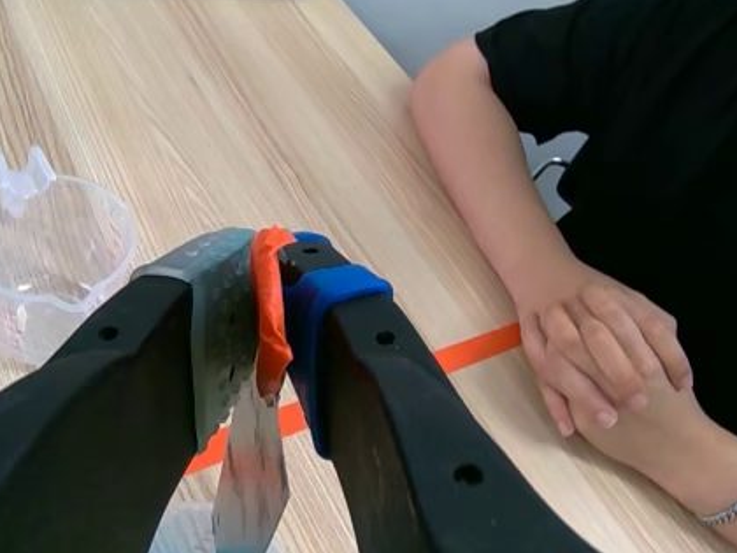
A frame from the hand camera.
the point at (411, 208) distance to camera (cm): 62.9
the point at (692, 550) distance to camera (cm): 49.9
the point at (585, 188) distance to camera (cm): 68.7
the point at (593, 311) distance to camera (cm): 49.0
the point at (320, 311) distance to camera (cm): 10.3
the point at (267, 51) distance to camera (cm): 70.8
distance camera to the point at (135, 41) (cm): 64.1
